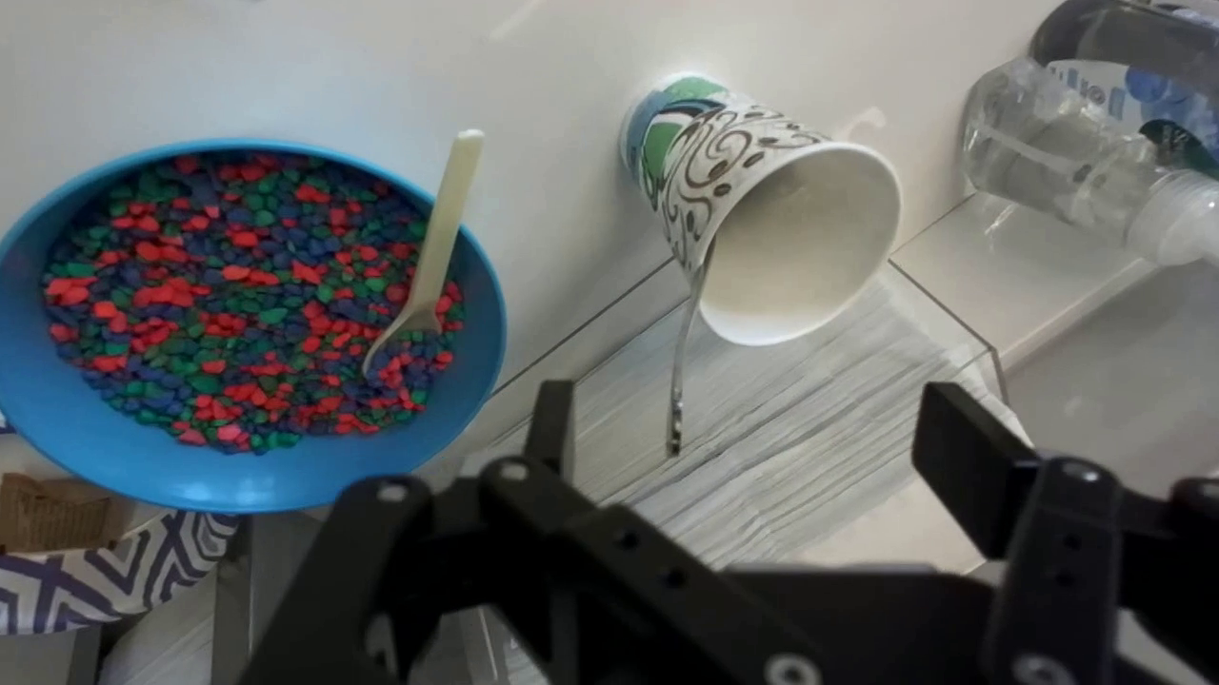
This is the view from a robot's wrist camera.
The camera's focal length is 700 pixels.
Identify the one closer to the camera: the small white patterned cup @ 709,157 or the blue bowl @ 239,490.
The nearer one is the small white patterned cup.
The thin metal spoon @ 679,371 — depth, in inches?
Its depth is about 14.7 inches.
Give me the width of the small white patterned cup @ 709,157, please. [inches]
4.4 inches, roughly.
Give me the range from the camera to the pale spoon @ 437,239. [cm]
Maybe 25.0 centimeters.
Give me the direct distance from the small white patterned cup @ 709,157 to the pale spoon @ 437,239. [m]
About 0.104 meters apart.
